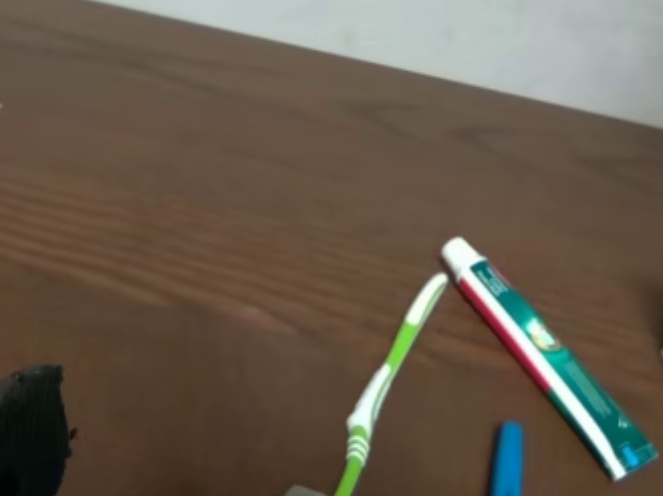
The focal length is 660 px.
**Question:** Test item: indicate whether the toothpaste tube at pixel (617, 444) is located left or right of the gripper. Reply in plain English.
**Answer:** The side of the gripper that the toothpaste tube at pixel (617, 444) is on is the right.

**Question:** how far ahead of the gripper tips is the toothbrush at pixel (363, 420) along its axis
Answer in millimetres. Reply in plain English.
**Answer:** Along the gripper's pointing direction, the toothbrush at pixel (363, 420) lies ahead of the fingertips by 130 mm.

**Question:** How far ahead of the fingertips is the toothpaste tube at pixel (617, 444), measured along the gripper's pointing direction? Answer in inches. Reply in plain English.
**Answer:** Along the gripper's pointing direction, the toothpaste tube at pixel (617, 444) lies ahead of the fingertips by 5.3 in.

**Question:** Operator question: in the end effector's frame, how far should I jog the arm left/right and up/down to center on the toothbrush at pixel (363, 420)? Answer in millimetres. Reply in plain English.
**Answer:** To center the toothbrush at pixel (363, 420) on the tool axis, the gripper moves 1 mm to the left and 148 mm down.

